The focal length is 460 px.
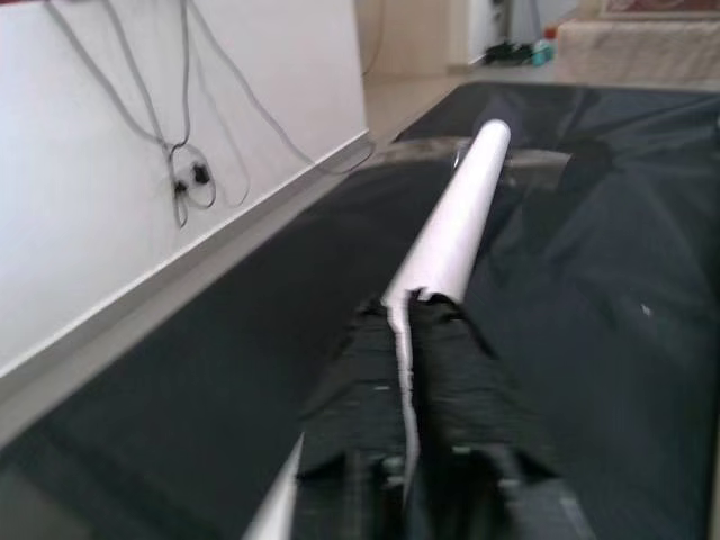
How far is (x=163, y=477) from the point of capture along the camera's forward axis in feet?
0.576

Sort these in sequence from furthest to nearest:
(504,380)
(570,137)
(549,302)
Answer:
(570,137) > (549,302) > (504,380)

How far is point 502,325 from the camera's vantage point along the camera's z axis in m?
0.217

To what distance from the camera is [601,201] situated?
29.4 centimetres

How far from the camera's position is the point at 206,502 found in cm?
16.6

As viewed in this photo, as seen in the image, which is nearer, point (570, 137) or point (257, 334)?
point (257, 334)

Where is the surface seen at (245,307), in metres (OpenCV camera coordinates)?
(-0.064, 0.024, 0.253)

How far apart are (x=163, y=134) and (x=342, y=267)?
1239 mm

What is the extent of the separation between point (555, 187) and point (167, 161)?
127.7 cm

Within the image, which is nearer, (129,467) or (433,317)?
(433,317)

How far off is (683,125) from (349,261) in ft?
1.040

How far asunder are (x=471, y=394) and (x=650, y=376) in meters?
0.163

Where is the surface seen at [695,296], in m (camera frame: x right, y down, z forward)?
(0.162, 0.015, 0.218)

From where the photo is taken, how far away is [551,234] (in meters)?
0.271

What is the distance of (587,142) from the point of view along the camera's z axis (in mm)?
372

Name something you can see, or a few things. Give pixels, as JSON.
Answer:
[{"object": "leg", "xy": [461, 215]}]

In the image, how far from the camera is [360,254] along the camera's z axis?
0.917 feet

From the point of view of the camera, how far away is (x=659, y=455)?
0.160 m
